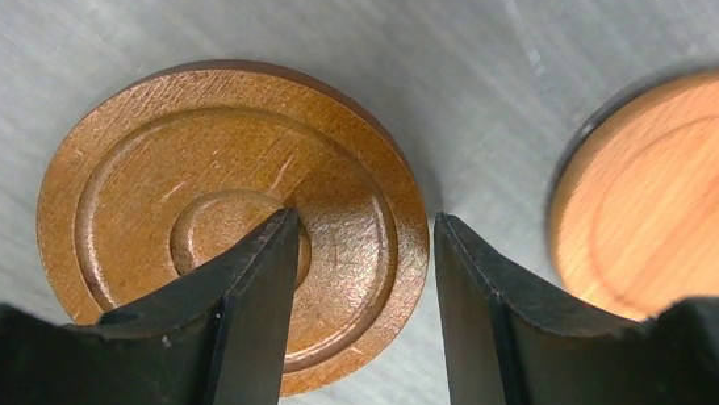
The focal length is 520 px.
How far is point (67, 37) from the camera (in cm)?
13.1
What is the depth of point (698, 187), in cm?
15.1
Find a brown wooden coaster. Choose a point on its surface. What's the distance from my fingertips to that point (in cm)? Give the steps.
Where the fingertips would meet: pixel (364, 221), depth ≈ 14.9 cm
Brown wooden coaster: pixel (180, 163), depth ≈ 13.7 cm
Forward = object depth − fingertip depth = 13.7 − 14.9 = -1.2 cm
Right of the fingertips ≈ -4.9 cm
Down from the fingertips ≈ -1.7 cm
Straight-line distance = √(forward² + right² + down²) = √((-1.2)² + (-4.9)² + (-1.7)²) = 5.3 cm
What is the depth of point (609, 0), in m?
0.13
